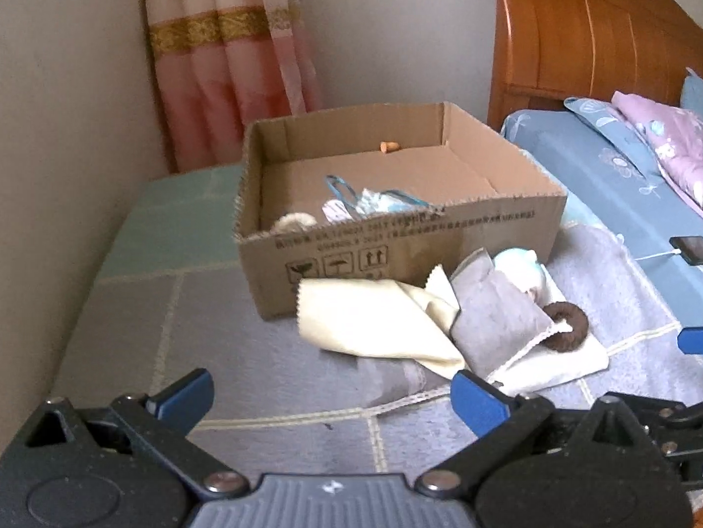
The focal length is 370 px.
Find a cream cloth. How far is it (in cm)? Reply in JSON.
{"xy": [392, 320], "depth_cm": 22.4}
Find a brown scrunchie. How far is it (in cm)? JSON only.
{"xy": [563, 342], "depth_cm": 21.8}
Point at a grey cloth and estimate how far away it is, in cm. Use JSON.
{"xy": [497, 322], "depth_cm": 22.4}
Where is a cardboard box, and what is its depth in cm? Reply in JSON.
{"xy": [508, 216], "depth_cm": 24.7}
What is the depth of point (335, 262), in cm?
24.8
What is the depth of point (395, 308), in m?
0.23
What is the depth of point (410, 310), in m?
0.22
